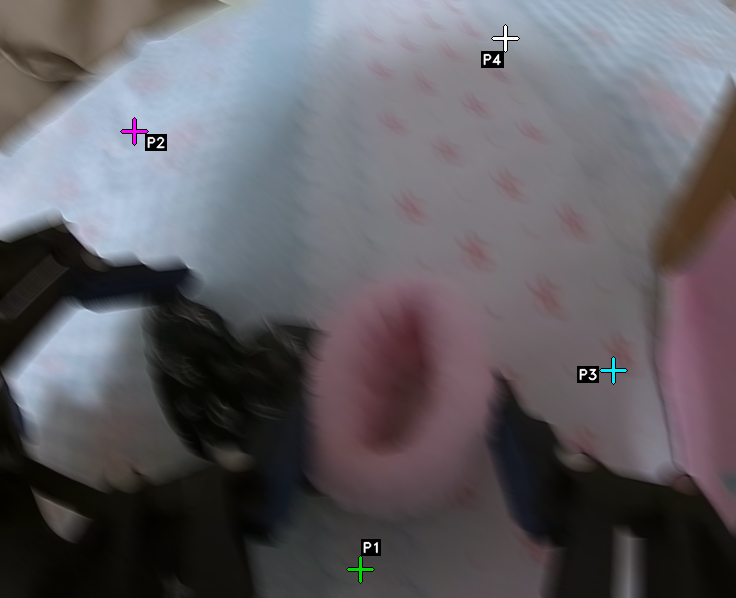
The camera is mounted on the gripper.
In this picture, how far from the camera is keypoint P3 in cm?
Maybe 12 cm.
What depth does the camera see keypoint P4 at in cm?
22 cm from the camera.
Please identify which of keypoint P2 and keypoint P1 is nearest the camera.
Keypoint P1 is closer to the camera.
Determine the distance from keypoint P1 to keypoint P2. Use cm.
About 37 cm.
